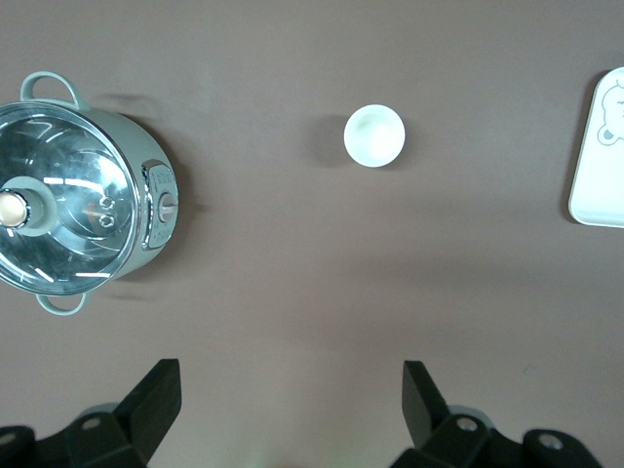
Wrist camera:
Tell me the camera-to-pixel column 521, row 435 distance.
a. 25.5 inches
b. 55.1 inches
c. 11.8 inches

a

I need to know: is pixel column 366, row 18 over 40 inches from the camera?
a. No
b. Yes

a

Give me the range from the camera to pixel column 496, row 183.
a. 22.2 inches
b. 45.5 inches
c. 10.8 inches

a

